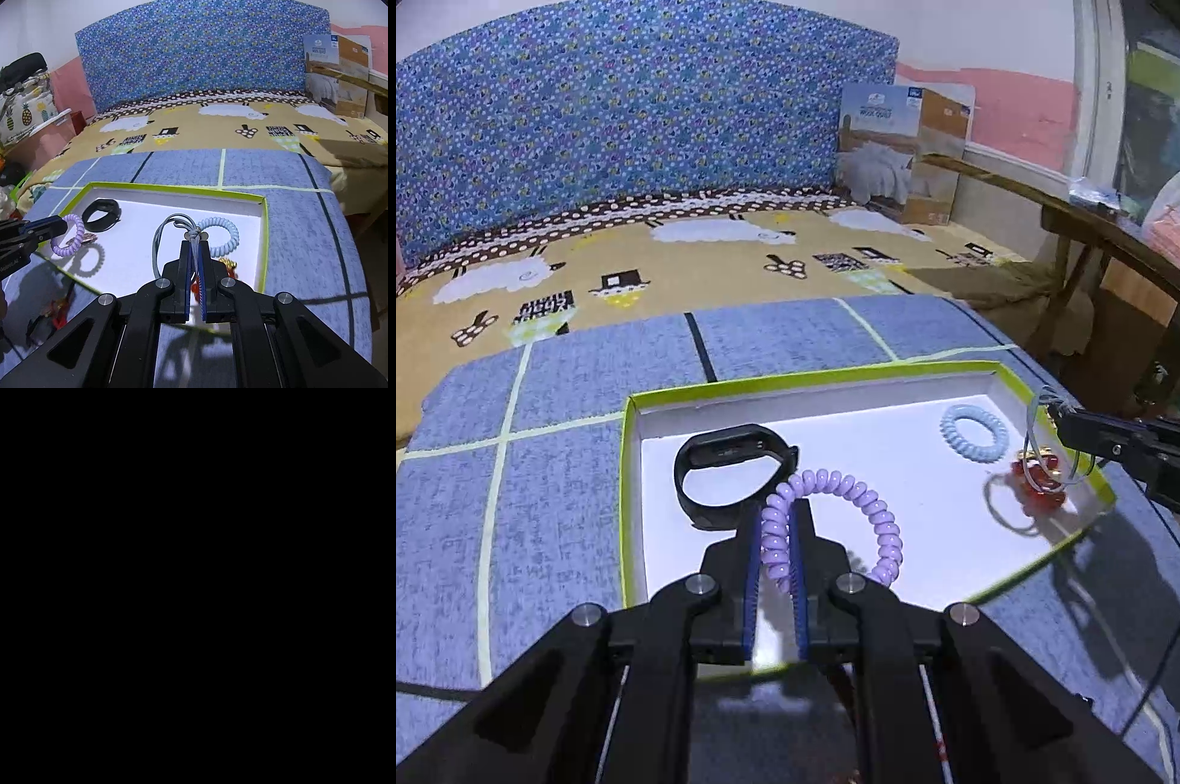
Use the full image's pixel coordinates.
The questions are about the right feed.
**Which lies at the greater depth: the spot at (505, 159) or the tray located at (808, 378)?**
My answer is the spot at (505, 159).

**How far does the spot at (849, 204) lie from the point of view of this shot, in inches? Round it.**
Close to 49 inches.

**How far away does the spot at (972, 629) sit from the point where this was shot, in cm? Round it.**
That's 6 centimeters.

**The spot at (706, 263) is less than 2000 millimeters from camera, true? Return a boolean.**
true

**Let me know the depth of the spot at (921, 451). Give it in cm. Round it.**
It's roughly 23 centimeters from the lens.

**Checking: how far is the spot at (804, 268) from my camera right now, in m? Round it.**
About 0.66 meters.

